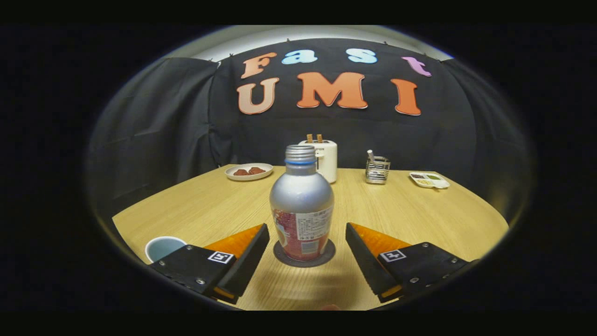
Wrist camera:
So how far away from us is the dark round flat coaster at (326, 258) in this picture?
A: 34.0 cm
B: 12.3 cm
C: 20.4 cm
C
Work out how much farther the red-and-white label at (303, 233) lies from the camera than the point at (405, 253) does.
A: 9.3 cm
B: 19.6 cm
A
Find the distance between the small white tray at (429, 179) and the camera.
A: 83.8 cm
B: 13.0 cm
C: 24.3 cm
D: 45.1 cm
D
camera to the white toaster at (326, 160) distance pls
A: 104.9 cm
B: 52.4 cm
B
